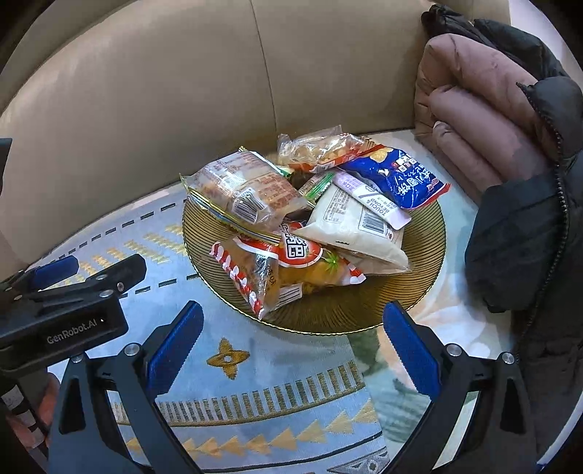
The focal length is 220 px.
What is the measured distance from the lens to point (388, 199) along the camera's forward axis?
203 millimetres

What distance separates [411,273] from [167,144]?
35.9 cm

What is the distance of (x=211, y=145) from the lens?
30.6 centimetres

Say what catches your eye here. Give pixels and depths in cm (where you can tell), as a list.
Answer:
- blue bag (397, 175): 21.3 cm
- gold plate (364, 310): 19.2 cm
- red-striped pack (262, 270): 15.9 cm
- white pack (350, 222): 18.6 cm
- coats (492, 120)
- clear cake pack (248, 190)

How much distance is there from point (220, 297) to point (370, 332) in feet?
0.512

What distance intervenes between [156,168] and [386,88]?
426mm

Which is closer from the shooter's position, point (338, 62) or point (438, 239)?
point (438, 239)

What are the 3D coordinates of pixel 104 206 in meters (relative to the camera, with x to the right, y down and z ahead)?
(-0.329, -0.055, 0.288)

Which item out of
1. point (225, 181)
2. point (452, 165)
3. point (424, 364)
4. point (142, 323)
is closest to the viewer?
point (424, 364)

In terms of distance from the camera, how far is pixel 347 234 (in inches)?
7.13

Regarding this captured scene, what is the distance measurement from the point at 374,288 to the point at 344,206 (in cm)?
9.0

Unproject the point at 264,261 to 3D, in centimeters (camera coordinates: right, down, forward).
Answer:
(-2.0, 1.7, 16.1)

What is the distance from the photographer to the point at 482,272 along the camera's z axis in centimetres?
18.7

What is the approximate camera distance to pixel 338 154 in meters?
0.227

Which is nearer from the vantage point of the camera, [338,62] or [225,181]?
[225,181]

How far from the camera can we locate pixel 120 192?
289mm

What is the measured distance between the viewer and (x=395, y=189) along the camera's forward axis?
207 mm

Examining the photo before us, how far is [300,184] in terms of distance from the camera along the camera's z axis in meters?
0.239
